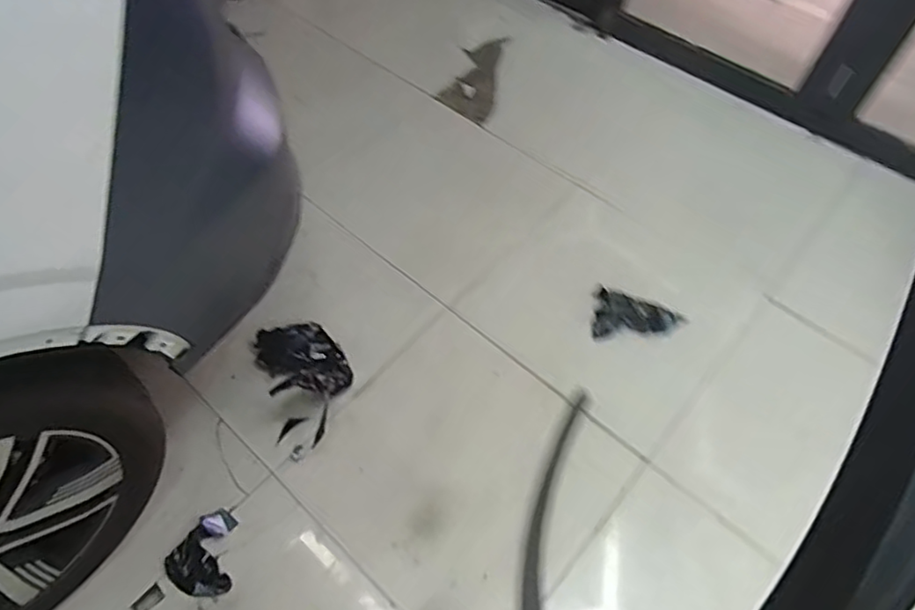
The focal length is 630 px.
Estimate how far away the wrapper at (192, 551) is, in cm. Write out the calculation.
Endpoints: (211, 512), (211, 598)
Actual size: about 18.3 cm
Apparent size = 598 - 512 = 86 px
Distance from the camera = focal length * actual size / apparent size = 630 * 18.3 / 86 = 134.1 cm
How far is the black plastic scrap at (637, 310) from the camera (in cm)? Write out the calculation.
Endpoints: (593, 294), (684, 321)
Actual size: about 24.7 cm
Apparent size = sqrt((684 - 593)^2 + (321 - 294)^2) = 95 px
Distance from the camera = focal length * actual size / apparent size = 630 * 24.7 / 95 = 163.8 cm
